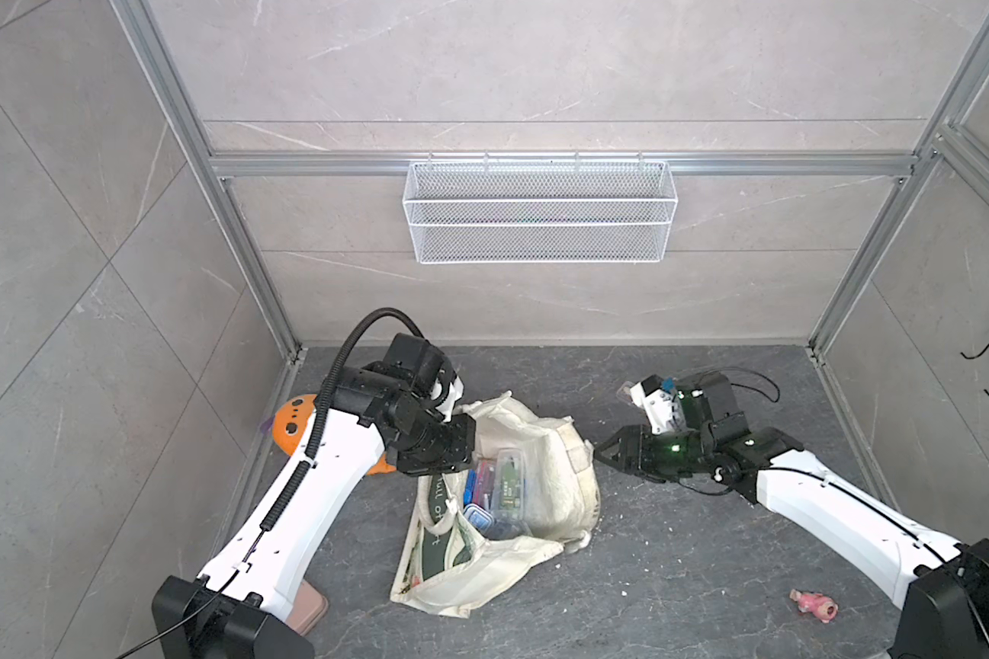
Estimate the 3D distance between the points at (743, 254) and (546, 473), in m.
0.599
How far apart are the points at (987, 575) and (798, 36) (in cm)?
75.3
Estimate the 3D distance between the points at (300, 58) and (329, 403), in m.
0.602
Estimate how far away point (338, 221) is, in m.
1.036
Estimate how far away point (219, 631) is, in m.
0.461
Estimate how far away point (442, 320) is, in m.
1.209
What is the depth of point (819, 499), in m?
0.543
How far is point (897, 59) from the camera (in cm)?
83.2
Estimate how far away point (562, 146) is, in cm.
92.0
